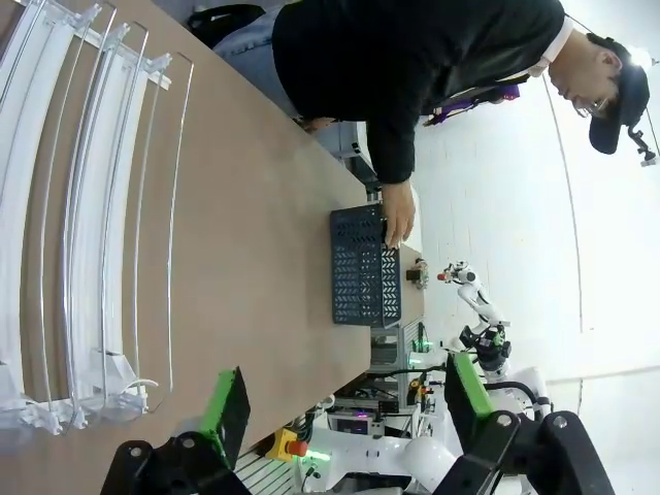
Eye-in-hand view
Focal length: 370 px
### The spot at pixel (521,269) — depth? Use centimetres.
I'd estimate 407.0 cm.

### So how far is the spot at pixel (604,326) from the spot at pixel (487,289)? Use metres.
approx 1.582 m

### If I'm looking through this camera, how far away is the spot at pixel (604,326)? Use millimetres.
About 3535 mm from the camera.

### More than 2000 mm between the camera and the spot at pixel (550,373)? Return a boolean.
true

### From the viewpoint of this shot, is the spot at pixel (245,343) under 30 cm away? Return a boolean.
false

